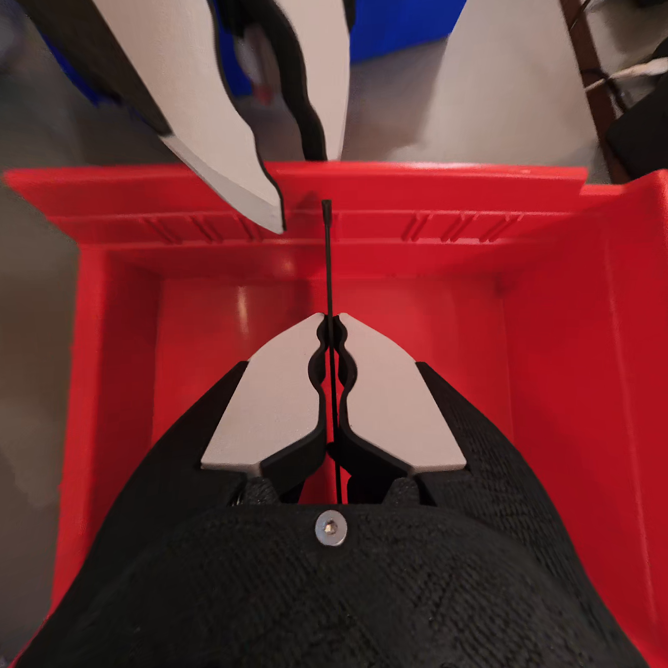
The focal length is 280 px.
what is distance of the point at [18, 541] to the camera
0.193 metres
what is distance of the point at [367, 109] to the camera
0.231 metres
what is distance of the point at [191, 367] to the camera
0.205 metres
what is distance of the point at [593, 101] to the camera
0.238 metres
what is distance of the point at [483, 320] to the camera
0.215 metres
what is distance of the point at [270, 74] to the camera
0.122 metres
